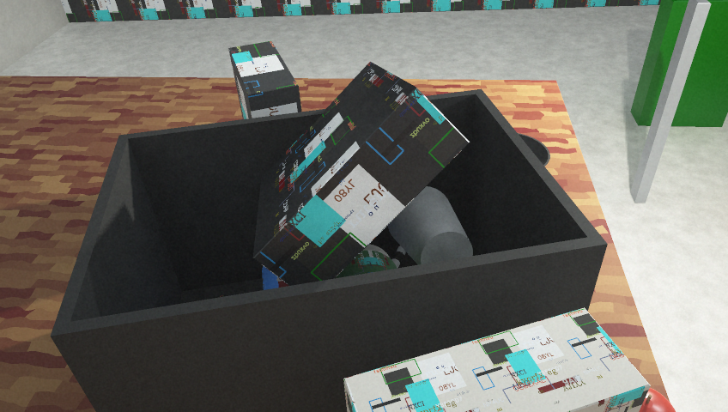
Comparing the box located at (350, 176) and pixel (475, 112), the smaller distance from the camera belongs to the box located at (350, 176).
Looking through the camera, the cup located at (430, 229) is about 21.1 in away.
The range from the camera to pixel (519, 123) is 38.4 in.
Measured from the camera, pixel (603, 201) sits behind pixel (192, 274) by 54.7 in.
